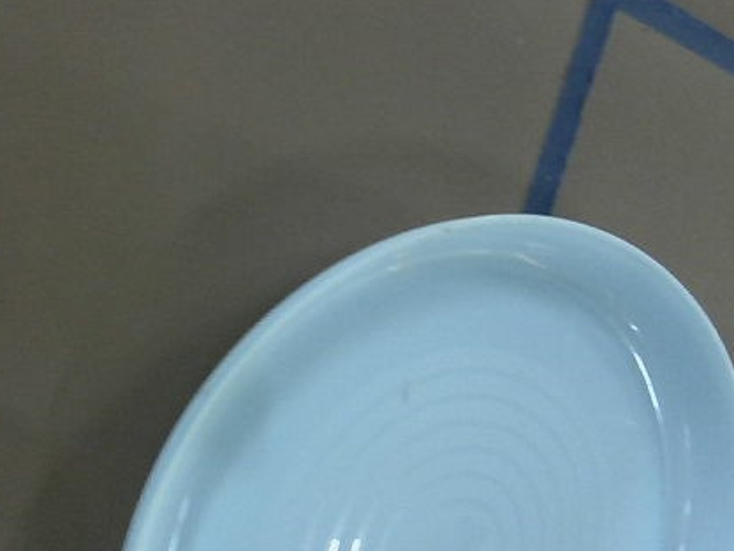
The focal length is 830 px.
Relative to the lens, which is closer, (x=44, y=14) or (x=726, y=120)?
(x=44, y=14)

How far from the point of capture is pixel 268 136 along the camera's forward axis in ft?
0.66

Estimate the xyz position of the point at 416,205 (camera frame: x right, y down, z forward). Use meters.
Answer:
(0.013, -0.018, 0.219)

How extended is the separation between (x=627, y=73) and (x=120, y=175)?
15.0cm

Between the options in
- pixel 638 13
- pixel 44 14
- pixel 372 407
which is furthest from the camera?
pixel 638 13

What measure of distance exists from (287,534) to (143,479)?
0.04 meters

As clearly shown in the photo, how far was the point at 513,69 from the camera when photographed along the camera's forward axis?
23.0 centimetres

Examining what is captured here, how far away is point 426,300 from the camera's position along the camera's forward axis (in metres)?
0.21

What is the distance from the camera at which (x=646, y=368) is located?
0.813ft

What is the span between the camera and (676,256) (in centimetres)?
26.0

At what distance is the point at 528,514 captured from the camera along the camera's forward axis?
236 mm

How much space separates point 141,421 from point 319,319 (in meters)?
0.05

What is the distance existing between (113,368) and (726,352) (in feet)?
0.56

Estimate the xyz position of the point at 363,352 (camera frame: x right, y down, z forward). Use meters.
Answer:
(-0.001, 0.019, 0.208)

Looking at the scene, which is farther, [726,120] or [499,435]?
[726,120]

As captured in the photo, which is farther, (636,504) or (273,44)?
(636,504)

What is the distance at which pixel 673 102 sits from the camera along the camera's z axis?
257 mm

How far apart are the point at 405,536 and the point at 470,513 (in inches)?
0.79

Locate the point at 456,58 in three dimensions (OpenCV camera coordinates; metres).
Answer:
(0.024, -0.057, 0.222)

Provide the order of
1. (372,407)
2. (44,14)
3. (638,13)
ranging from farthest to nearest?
(638,13) > (372,407) > (44,14)

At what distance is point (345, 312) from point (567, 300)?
68 millimetres

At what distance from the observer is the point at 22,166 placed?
17.6 cm

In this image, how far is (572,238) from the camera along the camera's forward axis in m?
0.22
